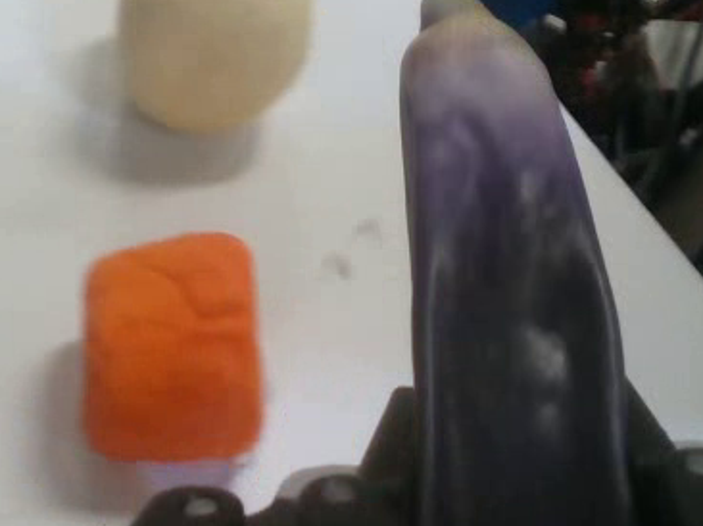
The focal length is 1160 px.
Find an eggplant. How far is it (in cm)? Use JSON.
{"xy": [517, 350], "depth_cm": 16.0}
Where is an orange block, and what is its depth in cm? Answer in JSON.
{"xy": [171, 356], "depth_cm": 30.0}
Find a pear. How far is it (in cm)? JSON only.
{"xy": [216, 8], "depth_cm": 35.2}
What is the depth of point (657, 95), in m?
0.749
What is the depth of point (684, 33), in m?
0.787
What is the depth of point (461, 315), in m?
0.163
